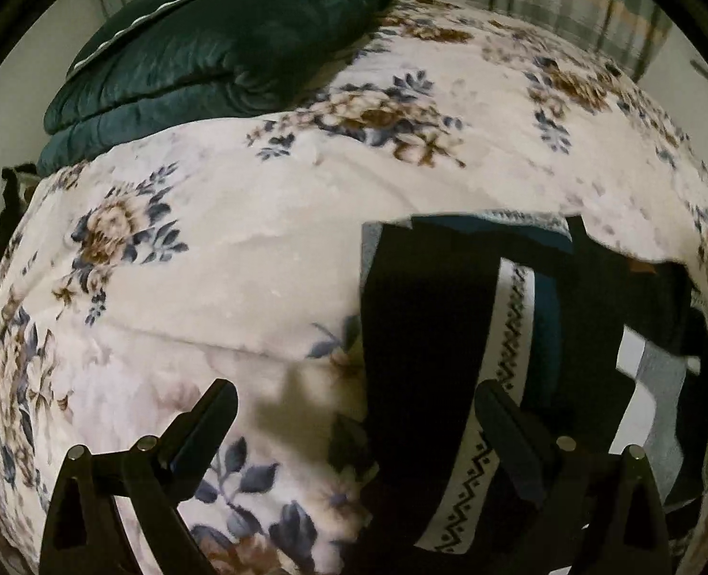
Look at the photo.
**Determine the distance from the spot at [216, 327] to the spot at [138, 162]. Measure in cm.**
27.9 cm

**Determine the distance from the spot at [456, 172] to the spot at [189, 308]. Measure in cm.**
23.4 cm

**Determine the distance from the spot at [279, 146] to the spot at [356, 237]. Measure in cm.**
12.8 cm

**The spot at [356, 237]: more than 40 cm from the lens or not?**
Nope

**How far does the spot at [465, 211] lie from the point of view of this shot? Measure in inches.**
8.0 in

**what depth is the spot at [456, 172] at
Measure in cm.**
22.2 cm

